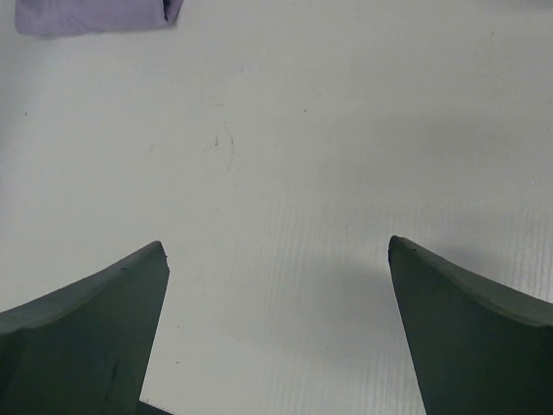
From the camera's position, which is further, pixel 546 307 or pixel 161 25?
pixel 161 25

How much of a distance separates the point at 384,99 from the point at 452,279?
0.203 metres

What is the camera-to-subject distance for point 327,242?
0.278 meters

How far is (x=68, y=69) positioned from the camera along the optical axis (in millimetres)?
451

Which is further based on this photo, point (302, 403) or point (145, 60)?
point (145, 60)

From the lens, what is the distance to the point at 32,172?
1.480ft

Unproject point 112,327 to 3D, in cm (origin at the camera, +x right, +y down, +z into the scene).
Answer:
(-4.4, 3.2, 10.2)

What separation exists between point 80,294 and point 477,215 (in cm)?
22.6

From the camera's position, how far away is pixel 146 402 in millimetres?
329

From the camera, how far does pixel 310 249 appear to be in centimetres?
28.3

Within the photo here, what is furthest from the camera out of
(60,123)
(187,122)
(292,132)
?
(60,123)

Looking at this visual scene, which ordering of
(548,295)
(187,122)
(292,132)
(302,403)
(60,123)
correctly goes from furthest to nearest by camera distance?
(60,123), (187,122), (292,132), (302,403), (548,295)

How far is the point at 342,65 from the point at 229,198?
0.140m

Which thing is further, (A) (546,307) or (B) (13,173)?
(B) (13,173)

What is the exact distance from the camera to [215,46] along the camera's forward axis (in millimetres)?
354

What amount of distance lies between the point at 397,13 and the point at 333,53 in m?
0.054

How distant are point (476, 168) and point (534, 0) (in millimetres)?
115

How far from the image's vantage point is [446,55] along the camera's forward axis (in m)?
0.260

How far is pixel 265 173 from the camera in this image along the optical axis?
0.310 meters

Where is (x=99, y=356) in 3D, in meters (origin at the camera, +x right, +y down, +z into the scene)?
(-0.044, 0.037, 0.095)

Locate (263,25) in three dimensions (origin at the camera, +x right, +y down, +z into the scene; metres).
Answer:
(-0.012, -0.160, 0.333)

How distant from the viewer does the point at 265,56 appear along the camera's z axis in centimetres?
32.7

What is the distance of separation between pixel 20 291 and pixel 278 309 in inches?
12.53
